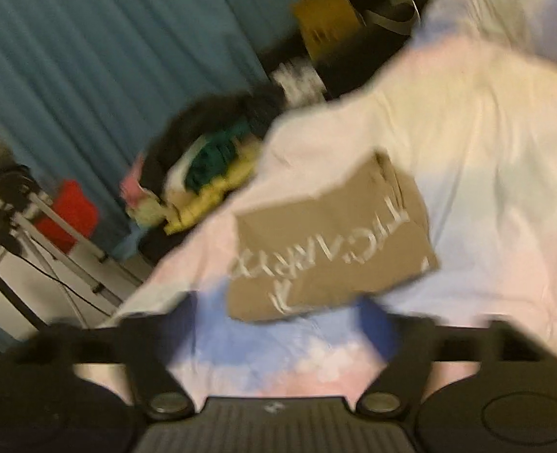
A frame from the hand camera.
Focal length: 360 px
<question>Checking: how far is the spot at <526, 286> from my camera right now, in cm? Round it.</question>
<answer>30</answer>
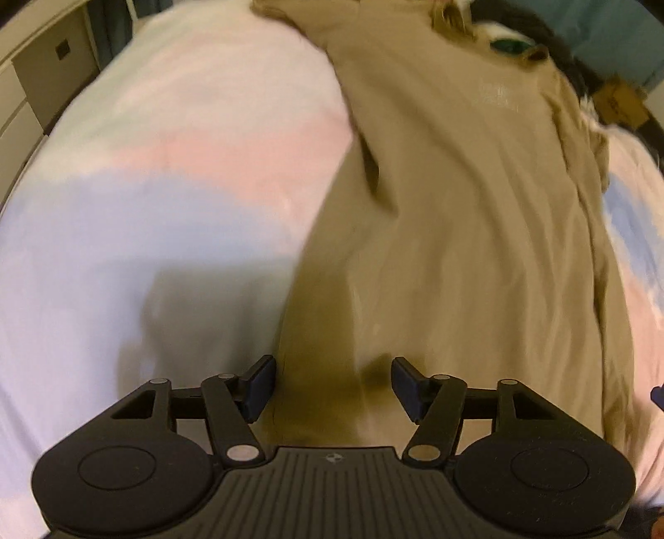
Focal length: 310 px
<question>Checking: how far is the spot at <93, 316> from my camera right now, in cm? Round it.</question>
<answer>15</answer>
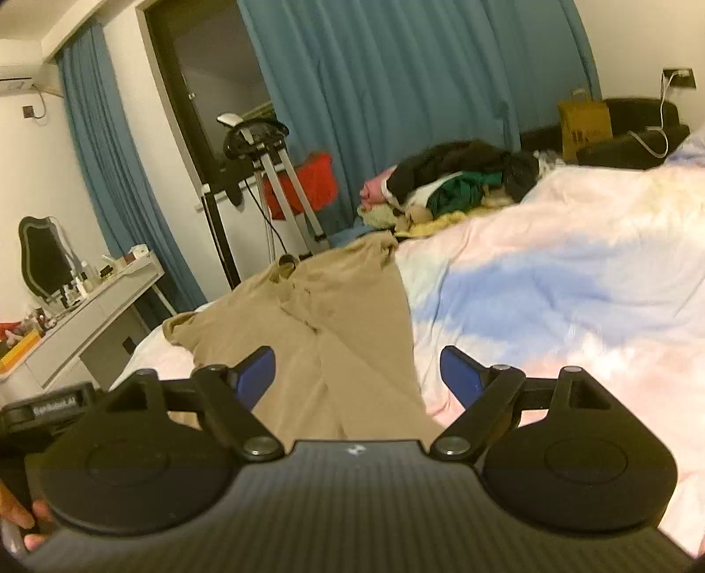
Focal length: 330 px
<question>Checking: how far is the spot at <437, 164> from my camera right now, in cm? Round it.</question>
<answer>110</answer>
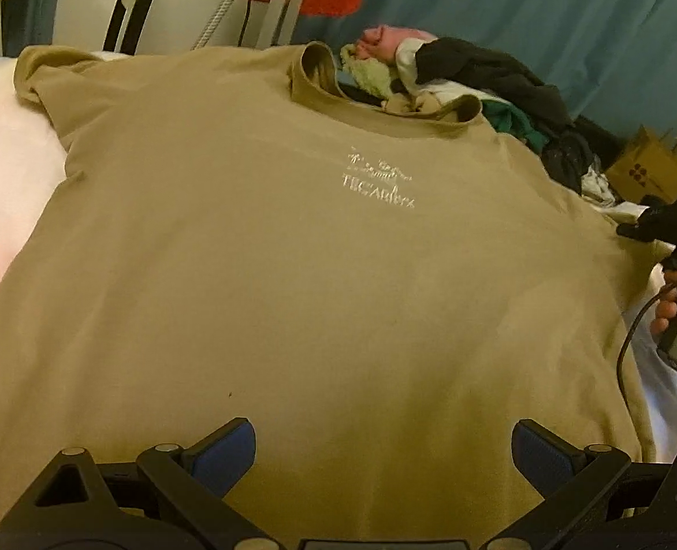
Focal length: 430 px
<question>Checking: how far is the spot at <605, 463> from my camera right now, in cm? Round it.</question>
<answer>8</answer>
